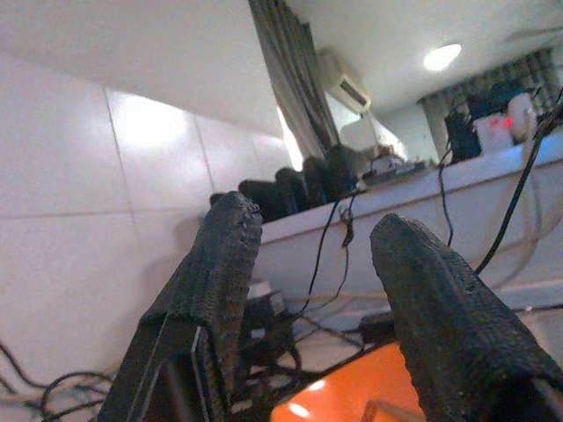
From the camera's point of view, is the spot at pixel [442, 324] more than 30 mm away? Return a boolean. True
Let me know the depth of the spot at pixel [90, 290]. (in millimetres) Roughly 602 mm.
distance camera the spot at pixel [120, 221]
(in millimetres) Approximately 688 mm.
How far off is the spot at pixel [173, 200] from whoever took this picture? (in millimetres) About 816 mm.
